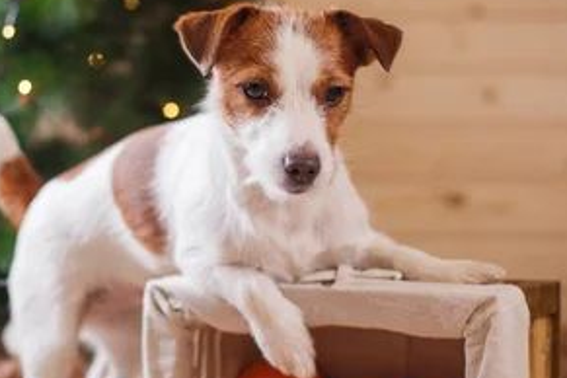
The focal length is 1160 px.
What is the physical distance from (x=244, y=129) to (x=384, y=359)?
0.65 m

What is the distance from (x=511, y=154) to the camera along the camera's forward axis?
4.17 meters

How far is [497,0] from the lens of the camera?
415cm

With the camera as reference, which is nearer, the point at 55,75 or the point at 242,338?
the point at 242,338

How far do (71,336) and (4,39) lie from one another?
3.33 feet

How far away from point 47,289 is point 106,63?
3.40ft

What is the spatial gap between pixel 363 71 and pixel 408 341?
1807mm

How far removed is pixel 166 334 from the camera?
2.15 meters

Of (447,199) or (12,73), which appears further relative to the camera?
(447,199)

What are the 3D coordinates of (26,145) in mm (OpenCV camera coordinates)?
(-714, -122, 3199)

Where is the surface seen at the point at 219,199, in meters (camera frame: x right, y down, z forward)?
(-0.12, 0.02, 2.14)

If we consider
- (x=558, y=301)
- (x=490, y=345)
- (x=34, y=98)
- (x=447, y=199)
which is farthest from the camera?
(x=447, y=199)

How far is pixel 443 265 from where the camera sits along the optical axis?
2.19 metres

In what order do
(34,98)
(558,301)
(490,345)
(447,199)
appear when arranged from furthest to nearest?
(447,199), (34,98), (558,301), (490,345)

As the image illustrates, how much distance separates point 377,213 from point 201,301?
6.95ft

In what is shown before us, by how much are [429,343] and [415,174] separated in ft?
5.99

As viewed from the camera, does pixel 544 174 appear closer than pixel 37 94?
No

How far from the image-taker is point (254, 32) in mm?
2088

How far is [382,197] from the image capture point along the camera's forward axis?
415cm

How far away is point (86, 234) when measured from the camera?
2.37 m

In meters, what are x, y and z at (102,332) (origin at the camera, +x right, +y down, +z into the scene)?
(-0.41, 0.32, 2.60)

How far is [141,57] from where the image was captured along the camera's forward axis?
3.34 metres

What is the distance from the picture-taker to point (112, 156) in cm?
246
